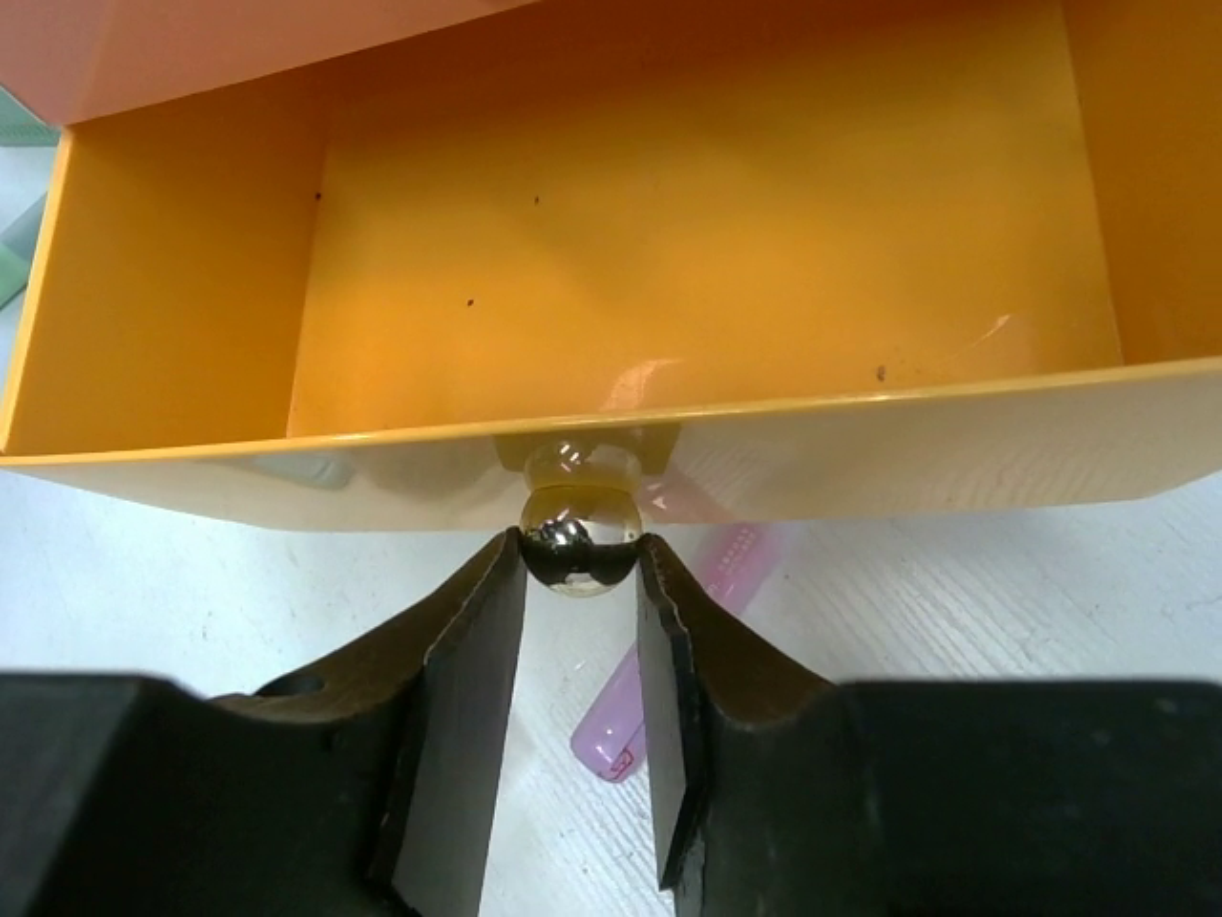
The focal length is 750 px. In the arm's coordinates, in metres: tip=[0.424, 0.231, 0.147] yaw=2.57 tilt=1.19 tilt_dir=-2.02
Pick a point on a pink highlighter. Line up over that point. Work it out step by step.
Pink highlighter: at (739, 554)
Where the gripper would land: (579, 553)
Offset right in the image ≈ 0.017 m
Offset up in the image ≈ 0.018 m
Image right, in the arm's axes = (cos(yaw), sin(yaw)) = (cos(2.57), sin(2.57)) = (-0.841, 0.541)
Image up, in the arm's axes = (-sin(yaw), cos(yaw)) = (-0.541, -0.841)
Move = offset right * image right + offset up * image up = 0.017 * (-0.841, 0.541) + 0.018 * (-0.541, -0.841) = (-0.024, -0.006) m
Target = tip + move = (0.424, 0.231) + (-0.024, -0.006) = (0.400, 0.225) m
Distance to move = sqrt((-0.024)^2 + (-0.006)^2) = 0.025 m
Lined up already (within 0.02 m)? 0.025 >= 0.02, so no
